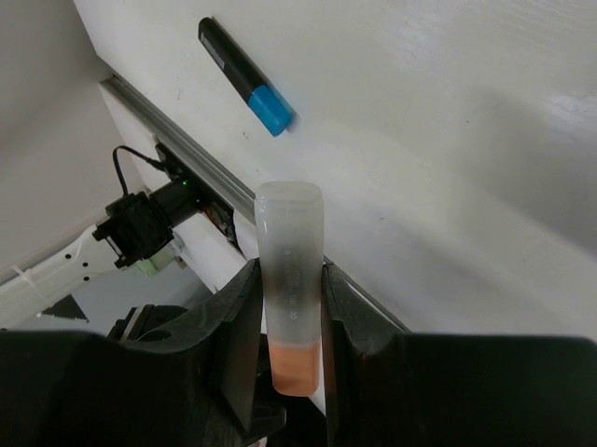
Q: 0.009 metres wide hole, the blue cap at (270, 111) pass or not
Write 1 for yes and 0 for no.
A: 0
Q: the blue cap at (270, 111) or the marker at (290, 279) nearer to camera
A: The marker is closer.
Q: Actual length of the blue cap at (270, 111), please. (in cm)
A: It comes to about 3.5 centimetres.
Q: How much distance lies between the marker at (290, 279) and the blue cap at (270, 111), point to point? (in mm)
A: 174 millimetres
